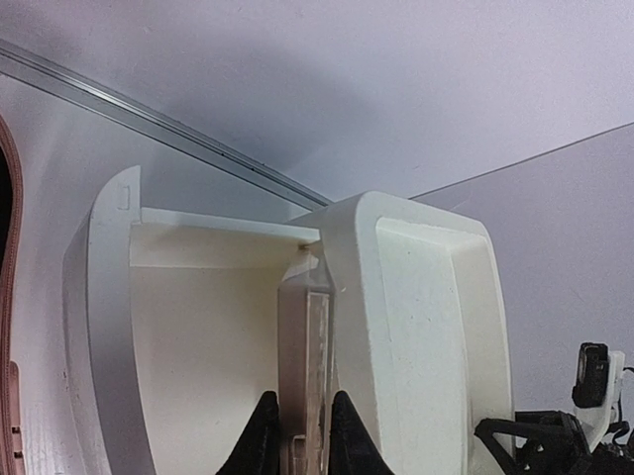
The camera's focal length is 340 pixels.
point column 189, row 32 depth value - 27.5 centimeters
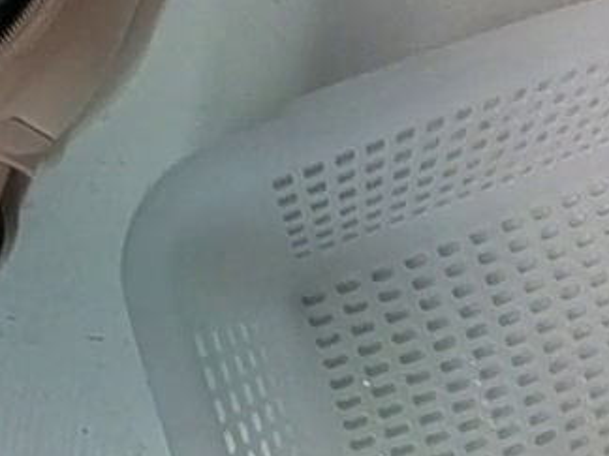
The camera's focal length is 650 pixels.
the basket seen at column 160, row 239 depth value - 18.3 centimeters
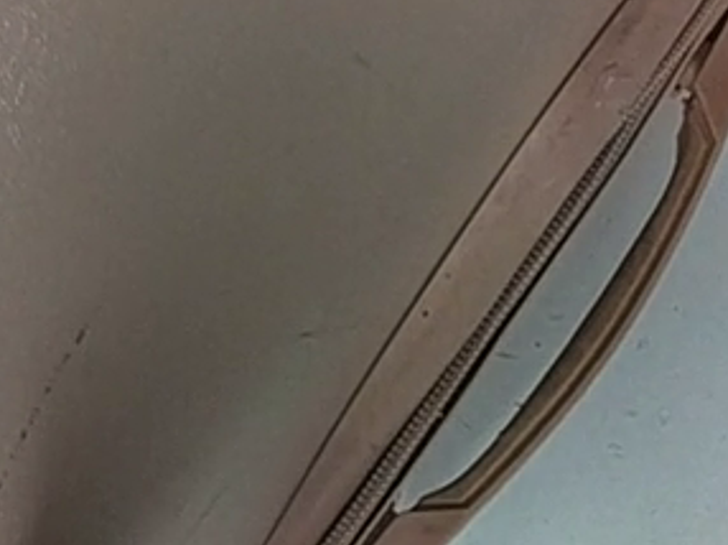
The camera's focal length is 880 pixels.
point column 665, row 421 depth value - 26.4 centimeters
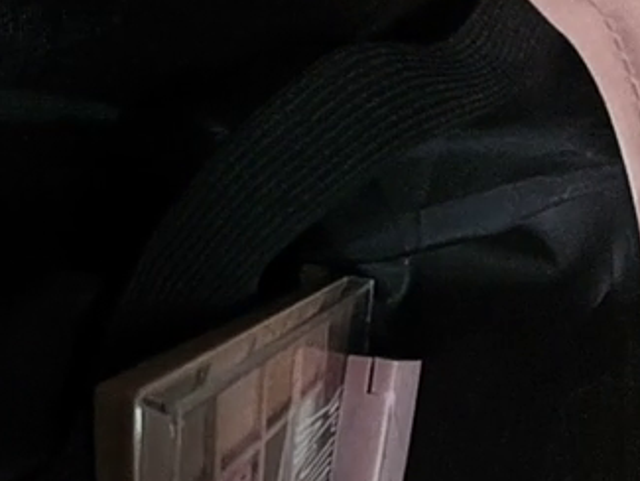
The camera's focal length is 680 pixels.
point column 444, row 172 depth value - 15.0 centimeters
